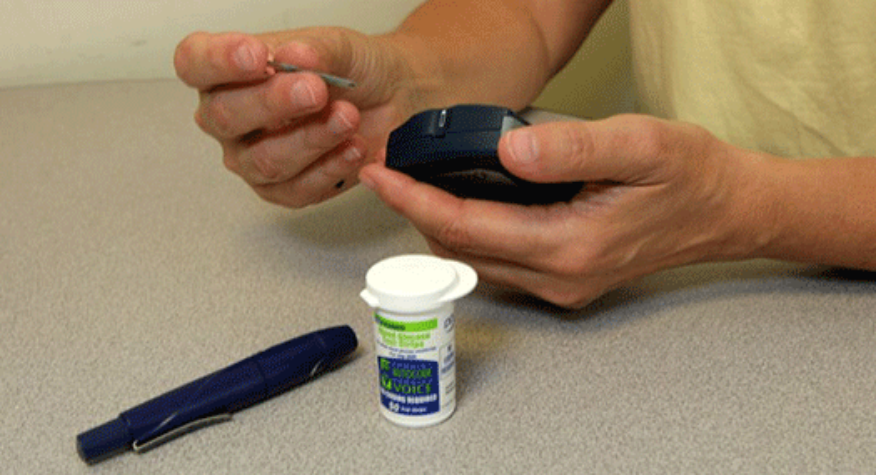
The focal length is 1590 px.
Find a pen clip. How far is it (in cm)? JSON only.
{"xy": [181, 432], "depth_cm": 56.5}
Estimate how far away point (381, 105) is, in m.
0.770
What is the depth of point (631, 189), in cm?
61.8
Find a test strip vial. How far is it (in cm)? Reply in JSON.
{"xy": [416, 334], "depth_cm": 55.5}
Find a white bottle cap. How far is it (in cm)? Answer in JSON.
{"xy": [417, 282], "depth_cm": 55.7}
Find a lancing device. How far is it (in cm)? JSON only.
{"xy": [217, 395], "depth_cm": 57.0}
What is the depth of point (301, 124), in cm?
70.1
